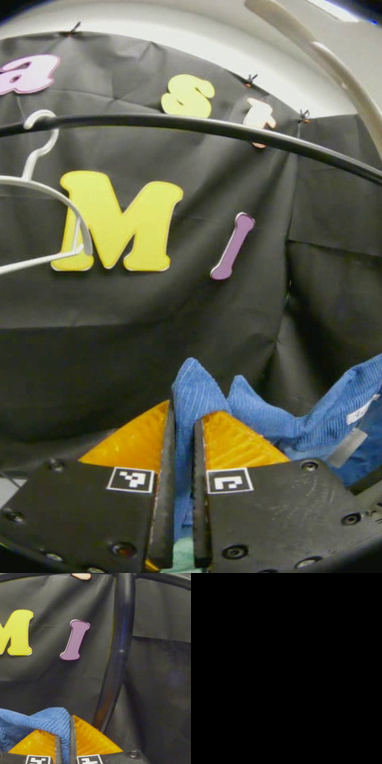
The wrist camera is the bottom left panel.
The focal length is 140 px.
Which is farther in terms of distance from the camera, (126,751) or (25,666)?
(25,666)

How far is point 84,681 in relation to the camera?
99.2 centimetres

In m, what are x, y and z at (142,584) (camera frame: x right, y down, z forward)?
(0.323, -0.557, 0.656)

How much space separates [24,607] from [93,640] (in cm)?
50.9

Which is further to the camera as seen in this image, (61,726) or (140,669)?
(140,669)

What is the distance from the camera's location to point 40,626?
2.411 feet

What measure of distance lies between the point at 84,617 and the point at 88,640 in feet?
0.591

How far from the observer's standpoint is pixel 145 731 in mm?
699

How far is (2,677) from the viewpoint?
714mm

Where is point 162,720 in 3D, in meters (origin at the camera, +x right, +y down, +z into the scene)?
(0.359, 0.297, 0.601)

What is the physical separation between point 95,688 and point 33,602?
81.2 cm

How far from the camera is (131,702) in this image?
848 millimetres

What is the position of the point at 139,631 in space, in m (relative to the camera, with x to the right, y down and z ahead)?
(0.266, -0.236, 0.759)

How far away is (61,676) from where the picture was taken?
90.1cm

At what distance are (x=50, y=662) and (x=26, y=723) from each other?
0.763 m

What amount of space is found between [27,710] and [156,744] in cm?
89.4

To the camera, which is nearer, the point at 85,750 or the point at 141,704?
the point at 85,750

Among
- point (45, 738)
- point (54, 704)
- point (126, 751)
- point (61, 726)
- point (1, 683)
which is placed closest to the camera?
point (126, 751)

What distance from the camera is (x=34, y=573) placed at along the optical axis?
0.102 meters

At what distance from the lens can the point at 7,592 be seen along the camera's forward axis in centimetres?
56.4

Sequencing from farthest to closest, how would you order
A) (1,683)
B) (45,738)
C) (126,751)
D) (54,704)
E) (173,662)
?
1. (54,704)
2. (1,683)
3. (173,662)
4. (45,738)
5. (126,751)

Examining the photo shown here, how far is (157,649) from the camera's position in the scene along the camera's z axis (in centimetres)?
64.7

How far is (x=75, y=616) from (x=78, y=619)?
30 millimetres
